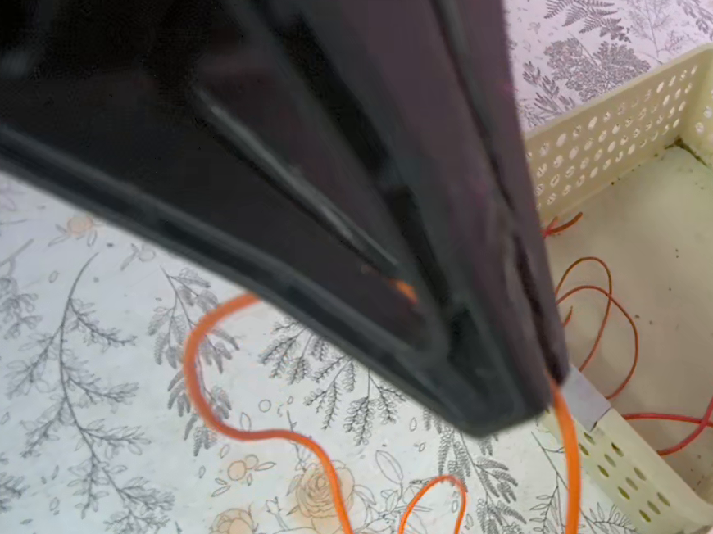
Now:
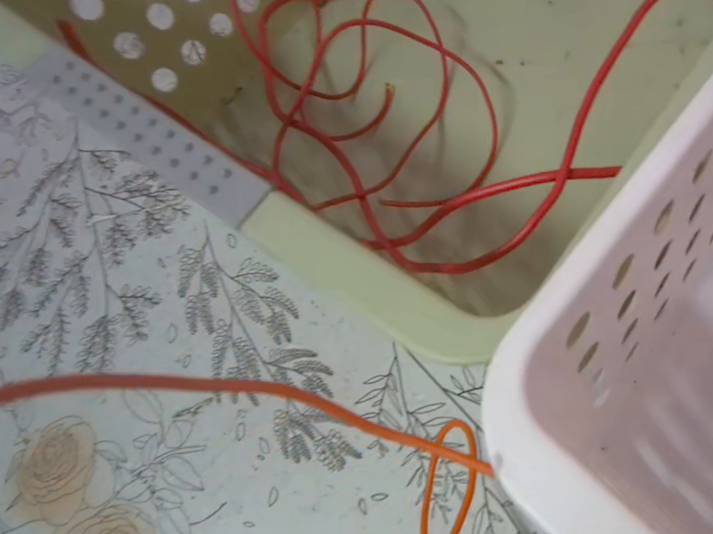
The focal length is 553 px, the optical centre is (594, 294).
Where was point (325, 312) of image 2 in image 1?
[515, 443]
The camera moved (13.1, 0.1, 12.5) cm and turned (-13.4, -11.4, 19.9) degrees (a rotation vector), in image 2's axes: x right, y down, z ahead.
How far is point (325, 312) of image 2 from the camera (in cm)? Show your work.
Same point in image 1: (515, 443)
Lens distortion: small, but non-square pixels can throw off triangulation
Depth ≈ 19.7 cm
